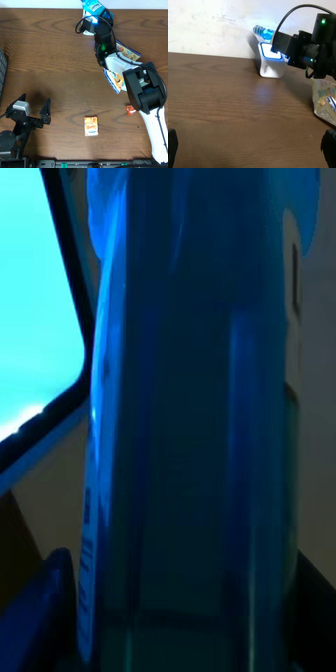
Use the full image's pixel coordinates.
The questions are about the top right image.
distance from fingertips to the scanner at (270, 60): 16.7 in.
